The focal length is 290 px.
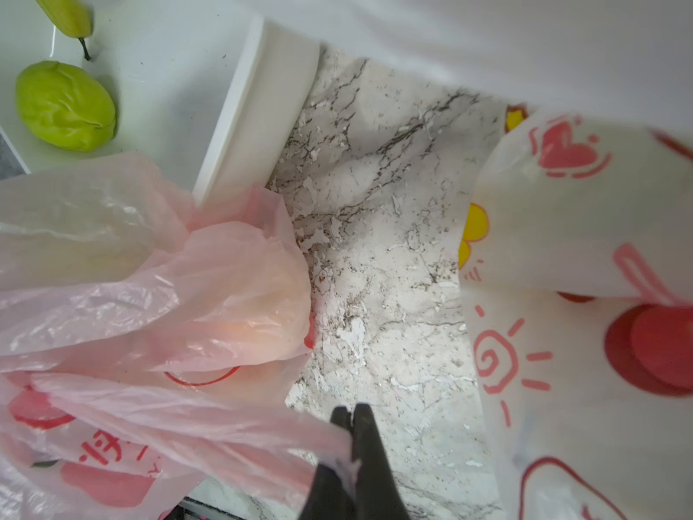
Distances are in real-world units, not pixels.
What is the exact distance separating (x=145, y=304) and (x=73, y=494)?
0.219 ft

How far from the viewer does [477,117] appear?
155mm

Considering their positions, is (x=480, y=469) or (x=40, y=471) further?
(x=480, y=469)

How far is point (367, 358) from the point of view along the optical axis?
210 millimetres

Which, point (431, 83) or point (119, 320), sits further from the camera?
point (431, 83)

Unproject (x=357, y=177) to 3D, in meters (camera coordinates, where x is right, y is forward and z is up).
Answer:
(0.007, 0.190, 0.050)

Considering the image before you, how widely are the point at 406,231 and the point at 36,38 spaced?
0.46 m

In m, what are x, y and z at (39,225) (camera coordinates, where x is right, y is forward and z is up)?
(-0.118, 0.110, 0.013)

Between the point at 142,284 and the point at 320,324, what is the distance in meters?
0.13

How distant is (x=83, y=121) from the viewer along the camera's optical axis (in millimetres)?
253

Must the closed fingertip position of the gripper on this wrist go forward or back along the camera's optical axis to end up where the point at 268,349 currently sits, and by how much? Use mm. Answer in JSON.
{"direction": "forward", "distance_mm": 59}

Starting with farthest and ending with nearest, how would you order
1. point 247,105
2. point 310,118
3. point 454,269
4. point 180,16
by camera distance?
point 180,16
point 310,118
point 454,269
point 247,105

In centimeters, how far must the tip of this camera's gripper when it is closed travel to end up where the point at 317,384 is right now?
14.8

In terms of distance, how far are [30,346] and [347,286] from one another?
0.15 metres

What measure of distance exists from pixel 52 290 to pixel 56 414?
40mm

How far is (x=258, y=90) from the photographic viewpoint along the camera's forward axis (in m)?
0.14

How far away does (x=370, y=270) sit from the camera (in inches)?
7.79

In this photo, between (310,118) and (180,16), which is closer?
(310,118)

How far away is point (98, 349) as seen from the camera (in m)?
0.11

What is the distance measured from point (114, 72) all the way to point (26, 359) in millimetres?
301

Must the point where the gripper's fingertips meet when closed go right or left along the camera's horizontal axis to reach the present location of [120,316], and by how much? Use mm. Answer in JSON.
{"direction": "left", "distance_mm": 84}

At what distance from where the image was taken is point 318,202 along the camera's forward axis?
0.21 metres

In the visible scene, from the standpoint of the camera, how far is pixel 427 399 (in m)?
0.19

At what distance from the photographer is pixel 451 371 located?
18.4 cm

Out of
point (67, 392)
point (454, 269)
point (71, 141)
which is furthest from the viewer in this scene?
point (71, 141)

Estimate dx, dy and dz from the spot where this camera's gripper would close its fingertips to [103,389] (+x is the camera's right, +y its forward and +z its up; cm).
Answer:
(-7.9, -0.2, 1.1)

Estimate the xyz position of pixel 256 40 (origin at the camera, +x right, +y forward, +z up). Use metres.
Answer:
(-0.039, 0.125, 0.089)
